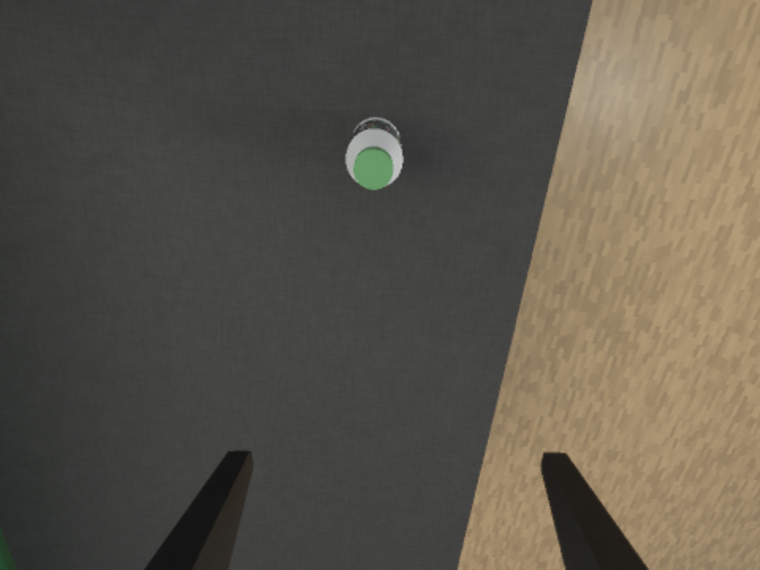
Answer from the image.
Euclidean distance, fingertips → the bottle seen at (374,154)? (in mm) 282 mm
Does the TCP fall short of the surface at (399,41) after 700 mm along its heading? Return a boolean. false
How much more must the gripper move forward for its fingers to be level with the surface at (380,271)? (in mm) 387 mm
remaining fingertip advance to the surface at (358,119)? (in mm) 389 mm
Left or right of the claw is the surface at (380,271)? left
